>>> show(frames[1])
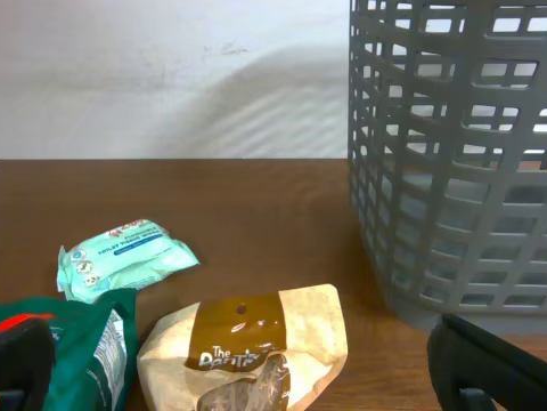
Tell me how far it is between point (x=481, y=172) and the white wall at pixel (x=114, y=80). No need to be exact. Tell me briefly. Close to 21 in.
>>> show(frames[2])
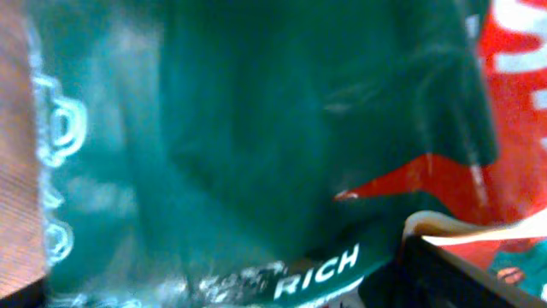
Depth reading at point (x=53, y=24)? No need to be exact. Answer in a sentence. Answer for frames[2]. The depth is 3 in.
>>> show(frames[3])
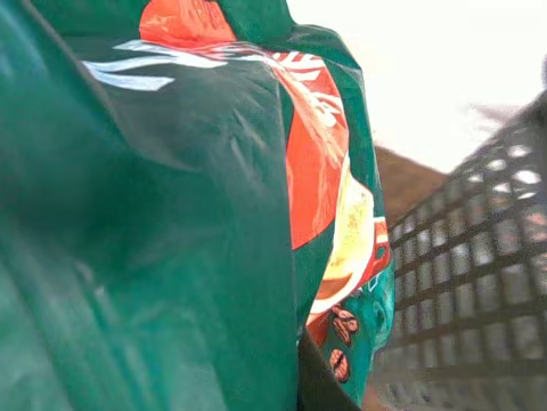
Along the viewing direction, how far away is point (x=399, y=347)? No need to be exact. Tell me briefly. Approximately 14 in.
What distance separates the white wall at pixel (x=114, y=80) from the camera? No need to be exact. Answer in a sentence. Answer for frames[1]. It's about 22 in away.
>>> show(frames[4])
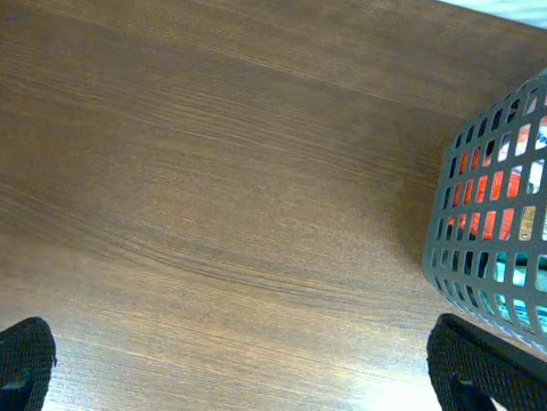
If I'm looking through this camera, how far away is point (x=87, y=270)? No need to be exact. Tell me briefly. Approximately 17 in.
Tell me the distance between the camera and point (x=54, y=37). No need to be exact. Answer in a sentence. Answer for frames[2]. Point (x=54, y=37) sits about 3 in away.
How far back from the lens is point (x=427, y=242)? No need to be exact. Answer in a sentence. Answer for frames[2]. Point (x=427, y=242) sits about 3 in away.
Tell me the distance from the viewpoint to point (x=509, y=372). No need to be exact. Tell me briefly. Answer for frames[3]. Maybe 9 in.
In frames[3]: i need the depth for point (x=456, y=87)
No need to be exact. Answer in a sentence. The depth is 19 in.
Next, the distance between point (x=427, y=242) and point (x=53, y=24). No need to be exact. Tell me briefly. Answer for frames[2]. 5 in or so.
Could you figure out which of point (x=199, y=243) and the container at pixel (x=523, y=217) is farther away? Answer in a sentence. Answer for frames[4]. The more distant is point (x=199, y=243).
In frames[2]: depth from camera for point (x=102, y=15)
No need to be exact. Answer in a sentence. That's 3 in.
